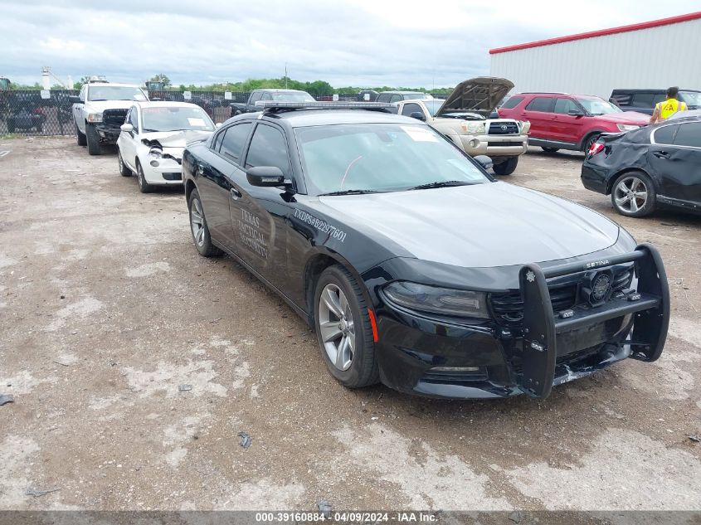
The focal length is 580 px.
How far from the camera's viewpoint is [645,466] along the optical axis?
9.53ft

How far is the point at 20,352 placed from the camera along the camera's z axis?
419cm

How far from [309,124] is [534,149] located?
50.4 ft

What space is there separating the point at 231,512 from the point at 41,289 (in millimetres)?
3776

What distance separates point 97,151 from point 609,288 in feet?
51.4

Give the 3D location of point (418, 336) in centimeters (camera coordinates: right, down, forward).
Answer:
(35, 38, 299)

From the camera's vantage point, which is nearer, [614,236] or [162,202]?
[614,236]

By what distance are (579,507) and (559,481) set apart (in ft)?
0.57

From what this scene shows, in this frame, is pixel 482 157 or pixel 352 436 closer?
pixel 352 436

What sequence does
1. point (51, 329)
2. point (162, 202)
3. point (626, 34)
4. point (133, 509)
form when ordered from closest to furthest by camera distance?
1. point (133, 509)
2. point (51, 329)
3. point (162, 202)
4. point (626, 34)

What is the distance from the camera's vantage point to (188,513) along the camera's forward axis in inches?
102

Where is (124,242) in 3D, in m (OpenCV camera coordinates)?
(-2.74, -0.24, 7.07)

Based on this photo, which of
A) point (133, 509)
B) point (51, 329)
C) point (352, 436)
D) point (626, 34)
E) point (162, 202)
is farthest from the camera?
point (626, 34)

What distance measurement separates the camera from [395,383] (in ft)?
10.4

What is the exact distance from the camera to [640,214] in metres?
8.20

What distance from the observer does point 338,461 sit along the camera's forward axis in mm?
2947

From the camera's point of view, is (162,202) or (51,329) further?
(162,202)

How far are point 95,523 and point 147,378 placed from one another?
1333 mm

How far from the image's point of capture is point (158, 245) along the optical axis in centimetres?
696

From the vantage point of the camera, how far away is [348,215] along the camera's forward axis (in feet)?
11.8

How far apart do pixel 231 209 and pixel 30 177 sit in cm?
916

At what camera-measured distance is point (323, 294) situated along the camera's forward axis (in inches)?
144

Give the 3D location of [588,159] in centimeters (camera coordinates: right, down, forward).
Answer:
(363, -157, 889)
